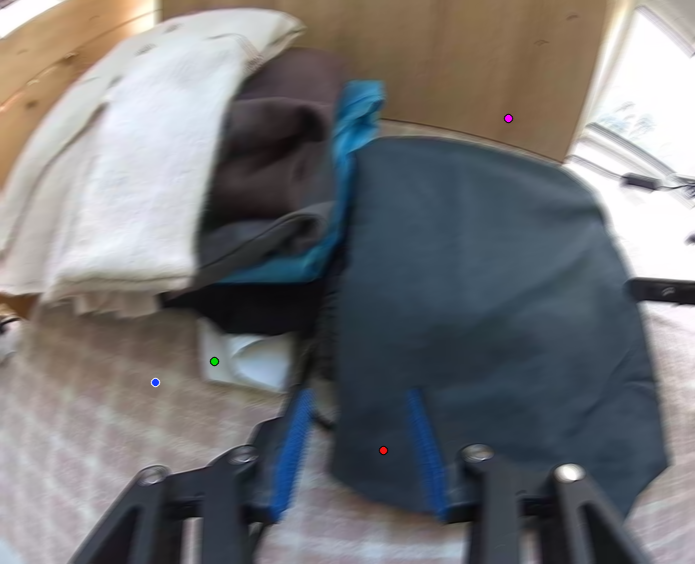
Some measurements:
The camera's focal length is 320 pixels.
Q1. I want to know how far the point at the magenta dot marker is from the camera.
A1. 33.0 centimeters.

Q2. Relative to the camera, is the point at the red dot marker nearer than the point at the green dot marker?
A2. Yes.

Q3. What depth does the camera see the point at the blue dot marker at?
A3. 16.4 centimeters.

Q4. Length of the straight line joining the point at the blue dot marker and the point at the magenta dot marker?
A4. 45.8 centimeters.

